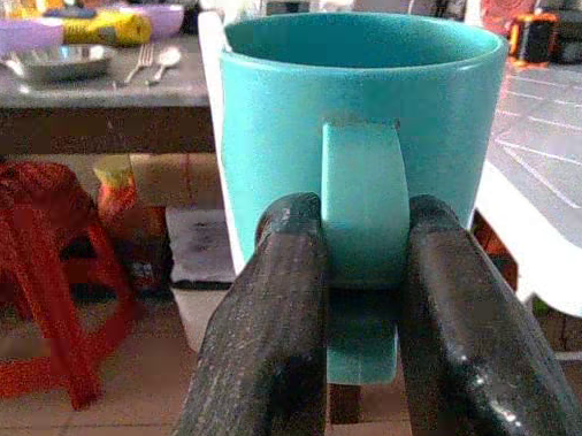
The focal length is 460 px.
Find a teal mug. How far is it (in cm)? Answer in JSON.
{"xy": [364, 111], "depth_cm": 9.3}
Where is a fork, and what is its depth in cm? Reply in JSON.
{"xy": [146, 51], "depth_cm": 87.8}
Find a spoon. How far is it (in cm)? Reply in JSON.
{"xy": [169, 56], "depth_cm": 78.6}
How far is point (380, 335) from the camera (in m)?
0.087
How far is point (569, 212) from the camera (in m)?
0.317
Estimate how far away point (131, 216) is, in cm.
125.5
